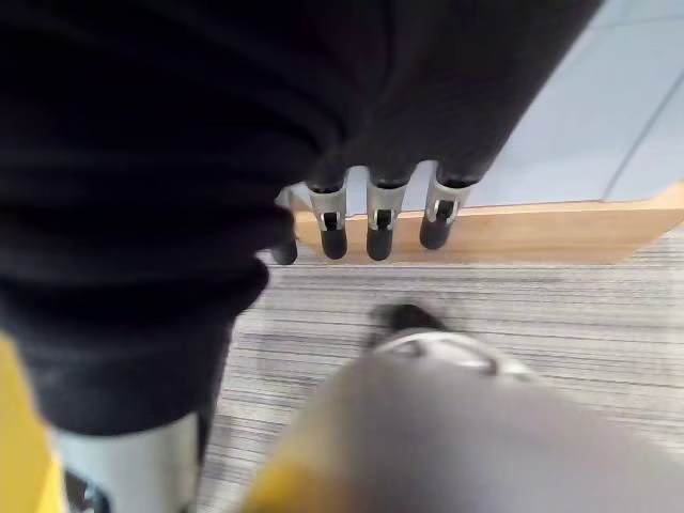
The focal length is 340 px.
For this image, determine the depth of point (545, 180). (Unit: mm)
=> 342
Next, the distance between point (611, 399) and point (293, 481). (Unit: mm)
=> 592
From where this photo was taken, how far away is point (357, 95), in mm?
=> 69
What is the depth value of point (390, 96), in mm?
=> 76
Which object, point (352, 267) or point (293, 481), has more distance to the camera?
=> point (352, 267)
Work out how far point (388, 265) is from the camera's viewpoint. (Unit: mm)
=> 697
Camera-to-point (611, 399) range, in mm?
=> 513
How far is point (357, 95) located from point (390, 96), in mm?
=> 11
